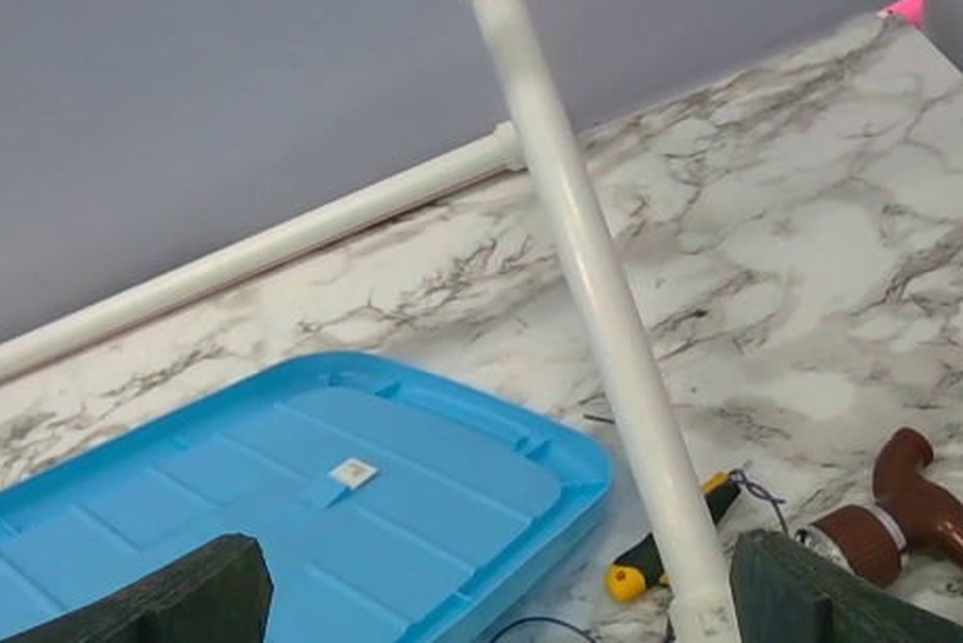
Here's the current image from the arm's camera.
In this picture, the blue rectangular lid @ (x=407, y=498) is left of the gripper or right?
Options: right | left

left

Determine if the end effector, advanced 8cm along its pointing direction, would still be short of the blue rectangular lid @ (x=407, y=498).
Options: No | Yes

Yes

